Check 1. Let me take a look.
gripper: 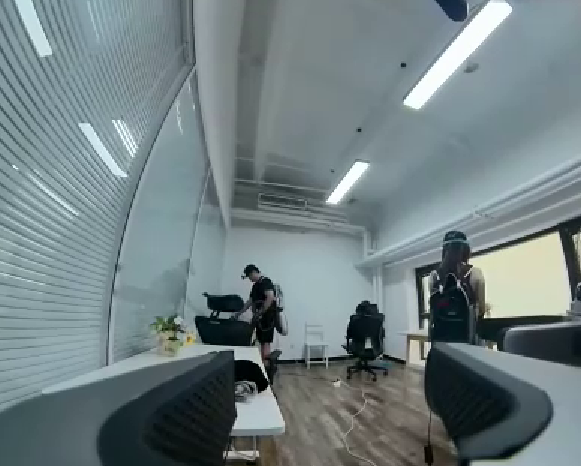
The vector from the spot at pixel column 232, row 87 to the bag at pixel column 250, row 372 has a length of two hundred seventy-nine centimetres.
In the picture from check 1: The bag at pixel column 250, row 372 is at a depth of sixty-seven centimetres.
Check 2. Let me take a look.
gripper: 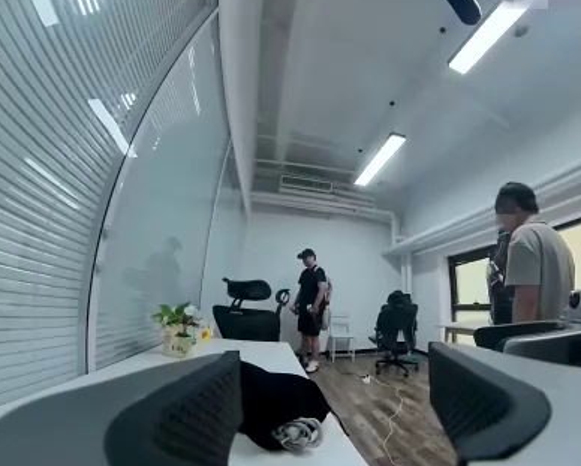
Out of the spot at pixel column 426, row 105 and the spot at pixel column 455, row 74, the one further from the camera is the spot at pixel column 426, row 105.
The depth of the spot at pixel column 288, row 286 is three hundred eighty-nine centimetres.
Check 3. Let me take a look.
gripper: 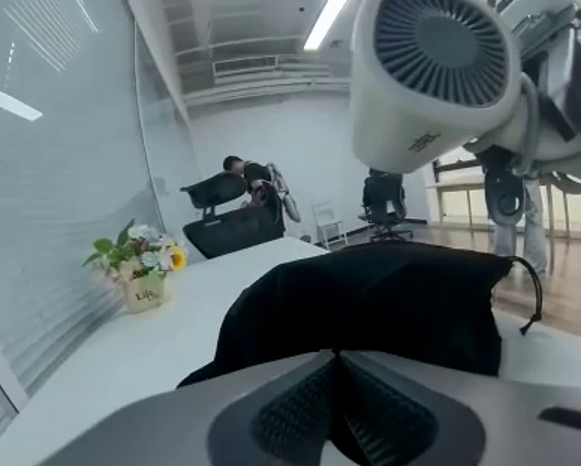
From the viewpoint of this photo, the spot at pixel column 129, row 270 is forty-six centimetres away.
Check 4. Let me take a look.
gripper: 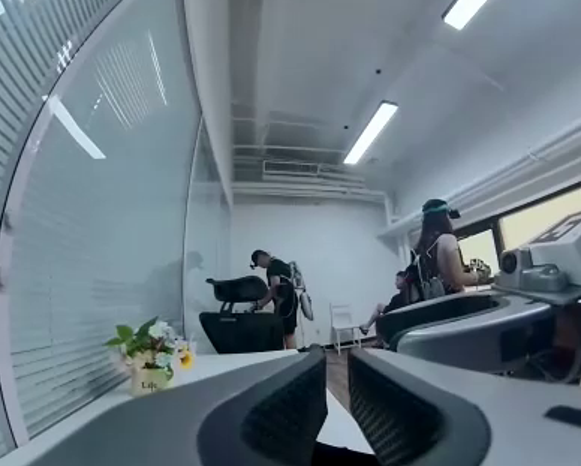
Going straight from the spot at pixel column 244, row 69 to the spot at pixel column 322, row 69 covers ninety-one centimetres.
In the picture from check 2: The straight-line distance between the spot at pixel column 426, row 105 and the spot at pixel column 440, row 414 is three hundred seven centimetres.
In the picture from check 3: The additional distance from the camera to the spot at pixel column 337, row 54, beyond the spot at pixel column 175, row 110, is sixty centimetres.
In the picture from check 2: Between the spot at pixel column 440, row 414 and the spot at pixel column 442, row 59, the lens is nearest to the spot at pixel column 440, row 414.
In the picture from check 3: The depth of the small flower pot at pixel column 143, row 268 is forty-seven centimetres.
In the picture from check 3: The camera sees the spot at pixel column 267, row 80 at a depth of two hundred ninety-eight centimetres.
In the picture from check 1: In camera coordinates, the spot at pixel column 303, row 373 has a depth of three hundred thirty-two centimetres.
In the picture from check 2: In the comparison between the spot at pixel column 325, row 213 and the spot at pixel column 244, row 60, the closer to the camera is the spot at pixel column 244, row 60.
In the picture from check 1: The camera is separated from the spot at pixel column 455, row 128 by two hundred twenty-three centimetres.
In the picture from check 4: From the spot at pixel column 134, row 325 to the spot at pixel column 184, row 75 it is one hundred thirty-two centimetres.
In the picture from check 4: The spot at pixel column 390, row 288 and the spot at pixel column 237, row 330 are three hundred forty-four centimetres apart.
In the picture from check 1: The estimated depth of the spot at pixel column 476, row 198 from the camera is two hundred eighteen centimetres.
